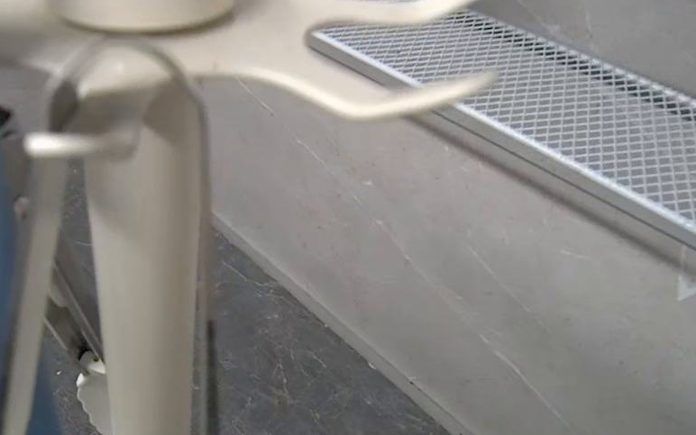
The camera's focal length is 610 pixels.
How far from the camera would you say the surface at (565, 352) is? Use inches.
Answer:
19.5 inches.
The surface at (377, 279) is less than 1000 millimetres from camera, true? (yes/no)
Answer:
Yes.
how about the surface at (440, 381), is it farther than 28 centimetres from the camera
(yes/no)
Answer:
Yes.
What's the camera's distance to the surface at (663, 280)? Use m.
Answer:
0.438 metres.
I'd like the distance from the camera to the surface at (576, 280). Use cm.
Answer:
47.7 centimetres.
